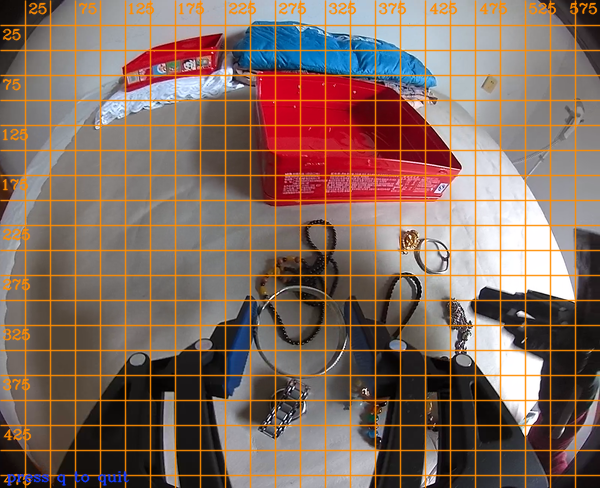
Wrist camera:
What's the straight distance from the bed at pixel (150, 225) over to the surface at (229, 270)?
About 10 centimetres.
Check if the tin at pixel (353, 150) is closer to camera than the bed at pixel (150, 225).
No.
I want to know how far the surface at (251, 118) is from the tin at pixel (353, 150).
About 16 centimetres.
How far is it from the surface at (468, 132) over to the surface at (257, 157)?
About 63 centimetres.
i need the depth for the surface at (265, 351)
About 17 centimetres.
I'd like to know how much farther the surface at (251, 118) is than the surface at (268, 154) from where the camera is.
About 13 centimetres.
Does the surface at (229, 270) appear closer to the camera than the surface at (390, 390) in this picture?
No.
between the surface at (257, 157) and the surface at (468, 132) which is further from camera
The surface at (468, 132).
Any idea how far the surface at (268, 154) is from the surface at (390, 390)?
About 19 centimetres.
